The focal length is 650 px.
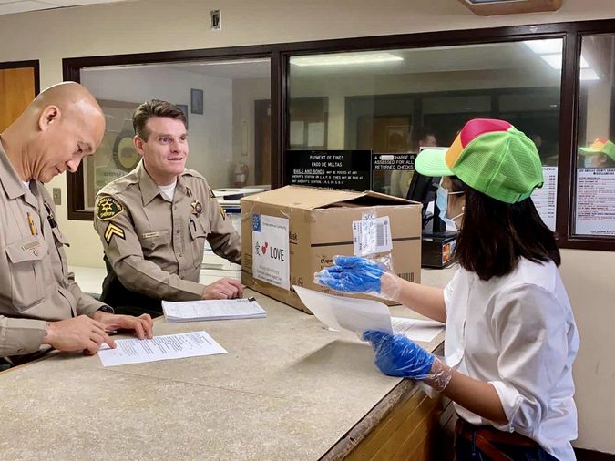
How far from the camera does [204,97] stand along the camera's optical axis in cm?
424

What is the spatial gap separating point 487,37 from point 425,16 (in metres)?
0.35

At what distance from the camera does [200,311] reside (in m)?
2.16

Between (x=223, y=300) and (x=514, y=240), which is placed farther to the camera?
(x=223, y=300)

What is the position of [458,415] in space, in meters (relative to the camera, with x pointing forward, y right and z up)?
(1.63, 0.38, -0.46)

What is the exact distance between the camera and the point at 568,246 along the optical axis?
3311mm

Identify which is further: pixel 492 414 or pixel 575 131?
pixel 575 131

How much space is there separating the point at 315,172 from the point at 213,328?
1.99 m

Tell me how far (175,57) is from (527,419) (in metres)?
3.33

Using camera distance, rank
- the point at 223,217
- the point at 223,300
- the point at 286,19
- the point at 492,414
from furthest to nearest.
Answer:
the point at 286,19 > the point at 223,217 > the point at 223,300 > the point at 492,414

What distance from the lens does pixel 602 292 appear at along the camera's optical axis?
10.7 ft

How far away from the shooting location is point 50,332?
1.66 metres

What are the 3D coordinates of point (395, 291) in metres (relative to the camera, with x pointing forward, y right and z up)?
(2.05, 0.28, -0.19)

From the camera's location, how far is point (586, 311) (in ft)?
10.8

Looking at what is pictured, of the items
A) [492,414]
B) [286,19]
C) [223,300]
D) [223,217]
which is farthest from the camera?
[286,19]

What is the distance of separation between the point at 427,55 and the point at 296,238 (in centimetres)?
186

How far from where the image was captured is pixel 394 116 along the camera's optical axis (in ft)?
12.2

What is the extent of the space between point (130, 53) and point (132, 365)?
120 inches

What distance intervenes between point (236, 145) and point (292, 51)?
2.40ft

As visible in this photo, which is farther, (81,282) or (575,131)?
(81,282)

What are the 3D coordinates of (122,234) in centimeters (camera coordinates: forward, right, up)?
(257, -74, -2)

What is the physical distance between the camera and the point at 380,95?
3.72m

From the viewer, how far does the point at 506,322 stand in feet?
4.60
